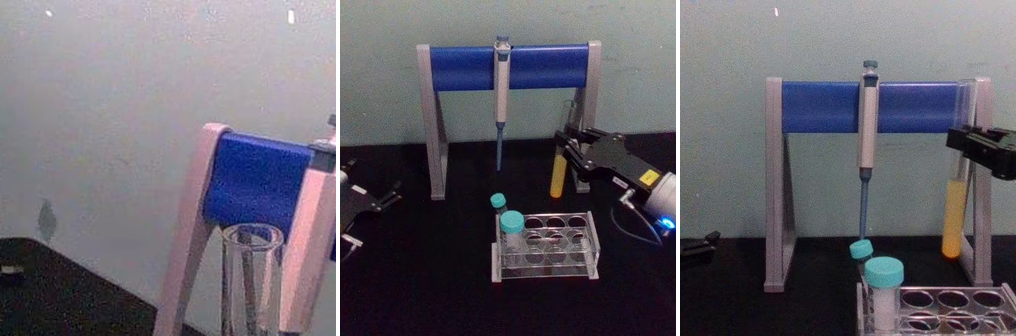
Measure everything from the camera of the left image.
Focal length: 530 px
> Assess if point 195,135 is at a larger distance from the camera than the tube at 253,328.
Yes.
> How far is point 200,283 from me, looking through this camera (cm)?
About 62.6 cm.
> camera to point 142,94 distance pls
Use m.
About 0.662 m.
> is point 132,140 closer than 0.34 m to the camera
No.
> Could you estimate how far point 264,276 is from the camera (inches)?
About 5.2 in.
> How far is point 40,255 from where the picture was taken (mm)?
About 871 mm.
